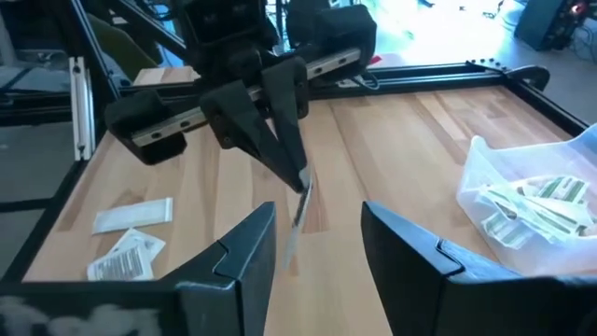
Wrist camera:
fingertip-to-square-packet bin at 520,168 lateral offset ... 0.269 metres to the right
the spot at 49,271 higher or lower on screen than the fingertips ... lower
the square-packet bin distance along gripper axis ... 0.256 metres
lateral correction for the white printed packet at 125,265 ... left
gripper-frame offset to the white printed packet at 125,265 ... 0.185 metres to the left, then 0.147 metres down, then 0.155 metres forward
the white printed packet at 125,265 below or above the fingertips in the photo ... below
